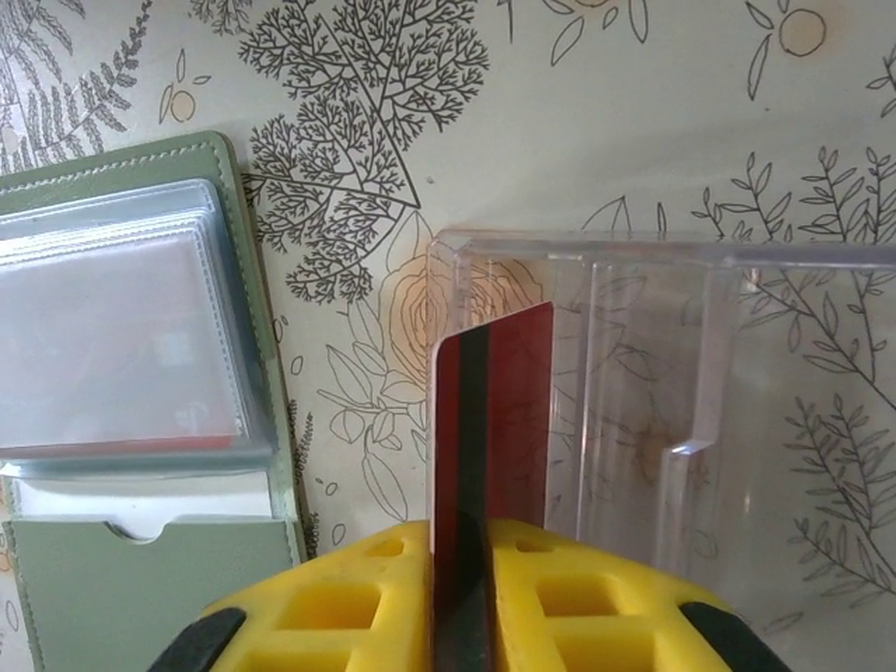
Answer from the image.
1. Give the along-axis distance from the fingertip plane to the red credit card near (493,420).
0.4in.
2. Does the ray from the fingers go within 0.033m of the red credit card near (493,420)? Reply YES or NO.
YES
